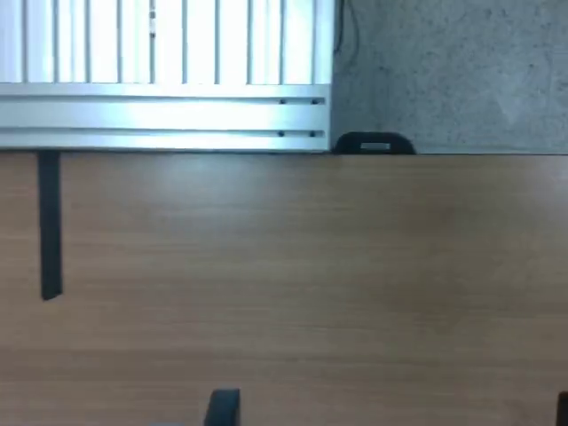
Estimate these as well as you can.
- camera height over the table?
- roughly 0.565 metres
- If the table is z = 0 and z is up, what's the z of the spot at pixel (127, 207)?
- roughly 0.000 metres
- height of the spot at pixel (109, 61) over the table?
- roughly 0.062 metres
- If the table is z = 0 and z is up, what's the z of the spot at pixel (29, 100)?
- roughly 0.060 metres
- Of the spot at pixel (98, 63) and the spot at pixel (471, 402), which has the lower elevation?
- the spot at pixel (471, 402)
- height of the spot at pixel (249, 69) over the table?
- roughly 0.061 metres
